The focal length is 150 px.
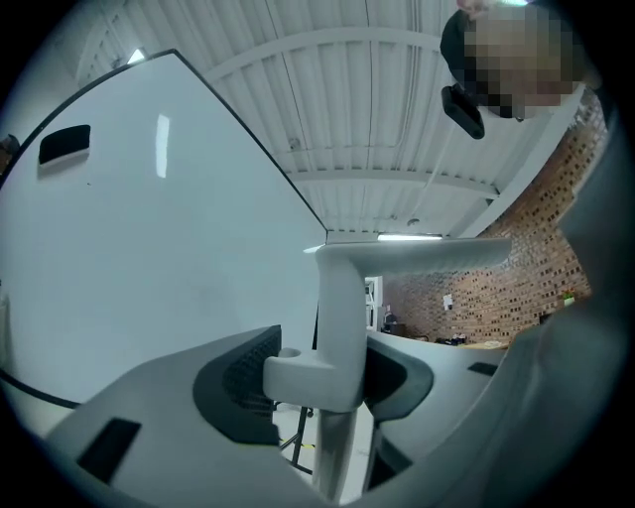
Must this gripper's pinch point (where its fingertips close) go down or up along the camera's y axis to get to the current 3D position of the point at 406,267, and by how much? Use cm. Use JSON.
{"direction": "up", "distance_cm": 4.2}

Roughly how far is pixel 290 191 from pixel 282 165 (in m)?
1.55

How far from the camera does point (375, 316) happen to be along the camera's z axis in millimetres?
2320

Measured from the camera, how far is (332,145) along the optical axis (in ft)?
5.15

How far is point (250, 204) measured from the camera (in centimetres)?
47.7

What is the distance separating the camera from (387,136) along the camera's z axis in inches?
52.63

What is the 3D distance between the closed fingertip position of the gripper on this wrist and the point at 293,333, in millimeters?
609

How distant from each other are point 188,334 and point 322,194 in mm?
2405

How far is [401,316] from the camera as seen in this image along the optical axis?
15.469ft

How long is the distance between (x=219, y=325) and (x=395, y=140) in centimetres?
210.6

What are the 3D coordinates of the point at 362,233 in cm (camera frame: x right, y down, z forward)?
(109.3, -30.6, 318.5)

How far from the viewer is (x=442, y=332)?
2419mm

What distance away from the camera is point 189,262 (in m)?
0.29

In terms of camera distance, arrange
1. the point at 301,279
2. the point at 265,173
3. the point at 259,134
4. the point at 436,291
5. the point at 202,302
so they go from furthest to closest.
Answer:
the point at 436,291
the point at 259,134
the point at 301,279
the point at 265,173
the point at 202,302

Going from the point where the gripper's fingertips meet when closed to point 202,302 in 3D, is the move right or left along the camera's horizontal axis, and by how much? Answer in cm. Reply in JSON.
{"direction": "left", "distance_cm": 27.9}

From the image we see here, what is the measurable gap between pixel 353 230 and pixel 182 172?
3.15 meters

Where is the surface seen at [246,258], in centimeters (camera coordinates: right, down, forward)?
(-20.8, 3.4, 44.9)

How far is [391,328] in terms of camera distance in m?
3.96

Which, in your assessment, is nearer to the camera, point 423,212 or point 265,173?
point 265,173

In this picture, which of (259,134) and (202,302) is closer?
(202,302)

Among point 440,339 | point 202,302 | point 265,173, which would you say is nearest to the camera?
point 202,302

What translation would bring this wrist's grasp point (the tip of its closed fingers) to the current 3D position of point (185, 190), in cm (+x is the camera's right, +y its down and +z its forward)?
(-31.7, -19.1, 17.6)

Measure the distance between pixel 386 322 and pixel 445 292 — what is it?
9.940 feet

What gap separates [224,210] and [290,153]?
5.719ft

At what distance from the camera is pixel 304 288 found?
0.73 m

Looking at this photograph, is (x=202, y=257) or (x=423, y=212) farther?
(x=423, y=212)

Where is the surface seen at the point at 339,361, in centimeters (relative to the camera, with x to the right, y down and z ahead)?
(1.4, 5.7, 6.4)
